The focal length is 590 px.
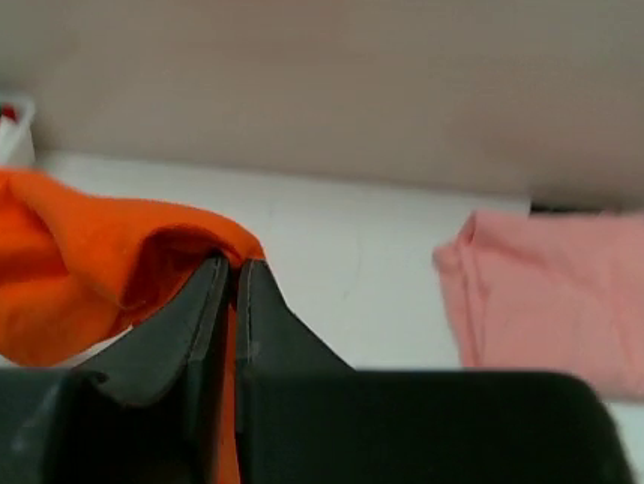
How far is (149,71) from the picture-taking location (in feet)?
2.376

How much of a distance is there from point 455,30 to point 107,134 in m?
0.512

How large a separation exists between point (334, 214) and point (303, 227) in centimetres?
4.5

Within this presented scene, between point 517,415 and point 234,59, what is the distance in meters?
0.703

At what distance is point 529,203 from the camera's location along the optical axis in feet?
2.618

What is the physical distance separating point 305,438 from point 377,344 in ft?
2.155

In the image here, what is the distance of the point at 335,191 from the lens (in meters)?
0.816

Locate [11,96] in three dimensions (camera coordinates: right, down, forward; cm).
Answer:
(-45.4, -21.1, 80.4)

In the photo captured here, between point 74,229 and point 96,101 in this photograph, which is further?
point 96,101

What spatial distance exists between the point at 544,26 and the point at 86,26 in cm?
52.0

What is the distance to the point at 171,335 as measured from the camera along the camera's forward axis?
0.092 m

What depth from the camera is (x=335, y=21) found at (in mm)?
631

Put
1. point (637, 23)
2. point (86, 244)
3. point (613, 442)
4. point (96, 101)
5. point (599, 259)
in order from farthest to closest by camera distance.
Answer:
point (96, 101), point (599, 259), point (637, 23), point (86, 244), point (613, 442)

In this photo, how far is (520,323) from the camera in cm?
63.8

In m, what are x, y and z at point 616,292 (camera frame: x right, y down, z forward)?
(0.307, 0.052, 0.653)

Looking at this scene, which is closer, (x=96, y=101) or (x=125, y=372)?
(x=125, y=372)

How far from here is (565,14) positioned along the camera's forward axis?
589 millimetres

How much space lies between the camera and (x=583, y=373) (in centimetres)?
61.7

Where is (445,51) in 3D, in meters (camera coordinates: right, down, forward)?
(0.133, -0.207, 0.644)

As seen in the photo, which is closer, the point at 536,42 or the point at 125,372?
the point at 125,372

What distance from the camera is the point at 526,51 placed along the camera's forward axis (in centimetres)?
62.9

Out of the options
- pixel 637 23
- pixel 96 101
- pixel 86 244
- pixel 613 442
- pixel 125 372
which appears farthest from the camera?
pixel 96 101

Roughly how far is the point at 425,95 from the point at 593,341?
0.318 meters
